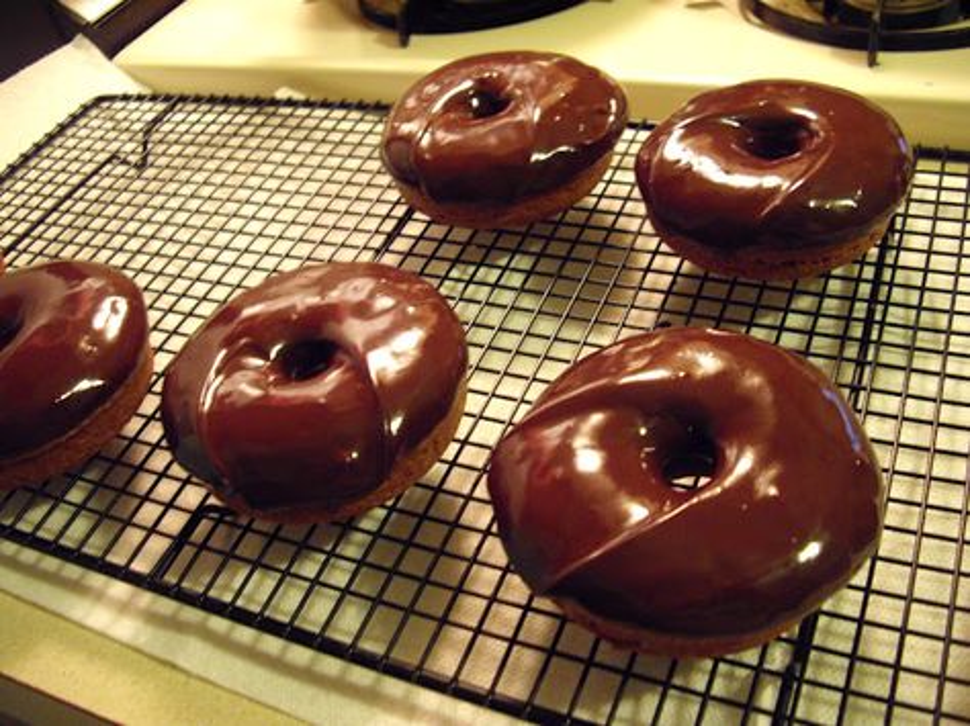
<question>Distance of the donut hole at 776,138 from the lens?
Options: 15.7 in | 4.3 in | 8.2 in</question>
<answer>15.7 in</answer>
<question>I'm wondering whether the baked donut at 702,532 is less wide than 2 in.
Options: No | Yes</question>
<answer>No</answer>
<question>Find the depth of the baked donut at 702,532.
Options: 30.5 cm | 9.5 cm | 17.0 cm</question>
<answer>30.5 cm</answer>
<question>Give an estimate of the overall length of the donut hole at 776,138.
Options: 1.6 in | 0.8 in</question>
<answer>0.8 in</answer>
